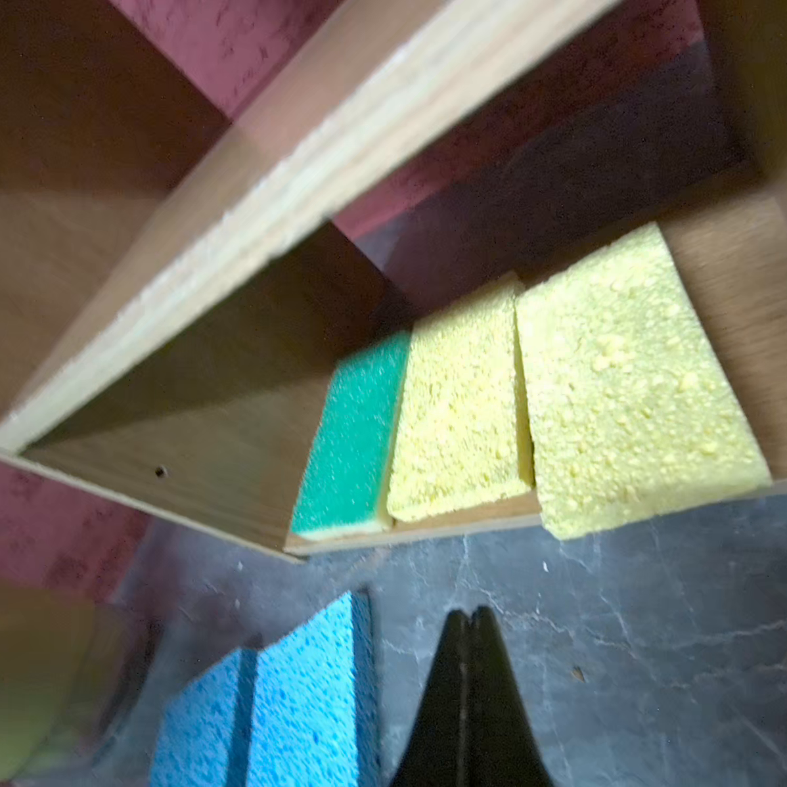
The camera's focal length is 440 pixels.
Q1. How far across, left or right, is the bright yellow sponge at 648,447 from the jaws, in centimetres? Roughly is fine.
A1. Something like 7 cm to the right.

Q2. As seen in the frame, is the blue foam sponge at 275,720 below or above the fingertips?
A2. In the frame, the blue foam sponge at 275,720 is below the fingertips.

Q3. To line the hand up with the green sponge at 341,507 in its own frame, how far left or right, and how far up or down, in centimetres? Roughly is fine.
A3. The in-plane displacement from the gripper axis to the green sponge at 341,507 amounts to 6 cm to the left and 7 cm down.

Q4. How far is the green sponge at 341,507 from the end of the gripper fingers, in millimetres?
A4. 156 mm from the fingertips.

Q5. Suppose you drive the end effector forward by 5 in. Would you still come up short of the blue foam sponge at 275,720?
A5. No.

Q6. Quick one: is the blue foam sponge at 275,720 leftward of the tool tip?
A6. Yes.

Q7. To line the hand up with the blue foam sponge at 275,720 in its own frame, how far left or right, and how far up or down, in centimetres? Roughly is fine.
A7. It's 9 cm to the left and 16 cm down.

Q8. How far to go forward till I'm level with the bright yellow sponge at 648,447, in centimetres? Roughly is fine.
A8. About 7 cm.

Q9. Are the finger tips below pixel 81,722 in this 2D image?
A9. No.

